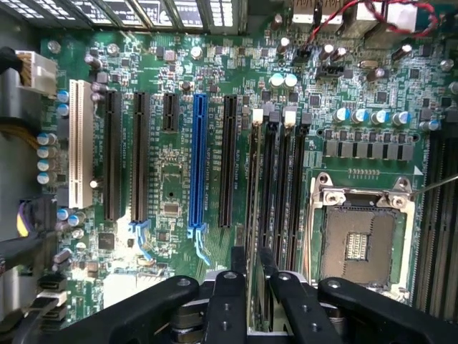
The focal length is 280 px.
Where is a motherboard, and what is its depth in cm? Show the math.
Pixel: (201, 146)
Edges: (38, 178), (427, 158)
Span in the image = sqrt((427 - 38)^2 + (178 - 158)^2) = 390 px
True span ≈ 27.1 cm
Distance = focal length * true span / span in the image = 280 * 27.1 / 390 = 19.5 cm
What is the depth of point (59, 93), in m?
0.19
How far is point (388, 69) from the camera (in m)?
0.19
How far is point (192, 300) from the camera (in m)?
0.10
